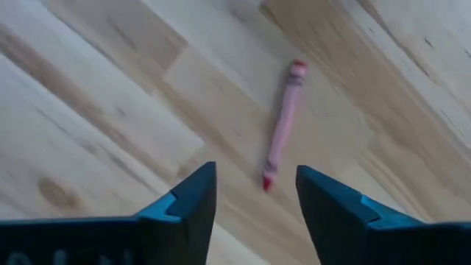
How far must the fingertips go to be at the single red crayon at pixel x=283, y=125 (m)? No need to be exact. I estimate 0.06 m.
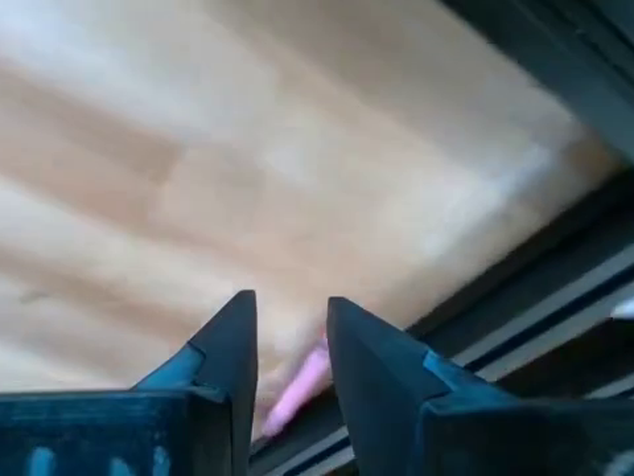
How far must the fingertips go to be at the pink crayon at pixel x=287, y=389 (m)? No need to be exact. I estimate 0.09 m.
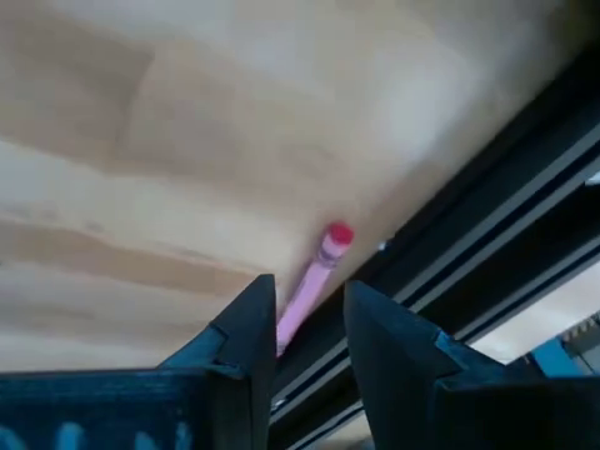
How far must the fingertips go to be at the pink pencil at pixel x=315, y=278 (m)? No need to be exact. I estimate 0.04 m.
